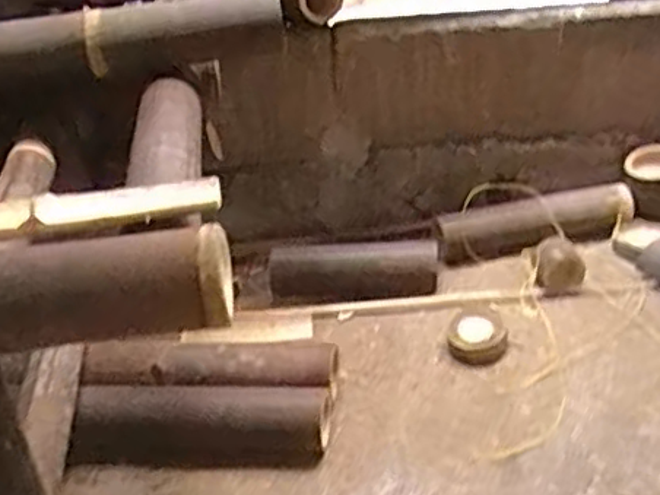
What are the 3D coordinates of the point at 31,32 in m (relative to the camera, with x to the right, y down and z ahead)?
(-0.374, -0.270, 1.063)

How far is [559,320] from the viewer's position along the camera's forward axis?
3.847ft

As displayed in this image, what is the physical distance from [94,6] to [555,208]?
765 millimetres

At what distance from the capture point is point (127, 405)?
1.050m

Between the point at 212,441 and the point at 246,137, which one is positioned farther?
the point at 246,137

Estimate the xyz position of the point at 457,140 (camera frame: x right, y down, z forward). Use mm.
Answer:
(210, -175, 1363)

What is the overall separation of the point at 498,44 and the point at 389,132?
0.222m

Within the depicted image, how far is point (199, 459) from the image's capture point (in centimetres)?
101.0

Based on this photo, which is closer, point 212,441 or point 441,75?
point 212,441

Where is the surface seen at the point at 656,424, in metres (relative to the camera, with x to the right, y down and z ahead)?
(0.388, 0.210, 0.983)

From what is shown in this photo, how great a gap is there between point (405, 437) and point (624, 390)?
28.1 cm

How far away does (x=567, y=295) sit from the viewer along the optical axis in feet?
3.962

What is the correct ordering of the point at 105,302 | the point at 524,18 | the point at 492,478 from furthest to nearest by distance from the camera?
the point at 524,18, the point at 492,478, the point at 105,302

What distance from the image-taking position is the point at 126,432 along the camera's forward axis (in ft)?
3.391

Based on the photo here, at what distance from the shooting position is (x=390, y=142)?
1365 mm

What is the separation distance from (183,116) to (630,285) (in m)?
0.692

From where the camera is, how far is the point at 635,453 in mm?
942

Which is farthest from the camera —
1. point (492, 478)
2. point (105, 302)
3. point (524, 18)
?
point (524, 18)

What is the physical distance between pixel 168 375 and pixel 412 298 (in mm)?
373

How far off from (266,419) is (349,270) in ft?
1.110

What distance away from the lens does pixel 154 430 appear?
3.384 feet

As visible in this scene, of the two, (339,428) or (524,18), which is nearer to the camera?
(339,428)

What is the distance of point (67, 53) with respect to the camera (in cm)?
107.3
